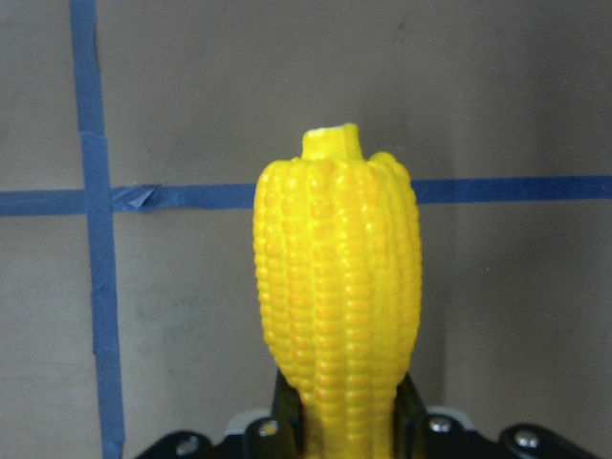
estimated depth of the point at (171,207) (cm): 18.0
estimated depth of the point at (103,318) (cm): 18.3
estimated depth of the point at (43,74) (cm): 17.2
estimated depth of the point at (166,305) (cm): 18.4
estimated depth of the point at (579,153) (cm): 18.6
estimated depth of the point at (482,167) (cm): 18.4
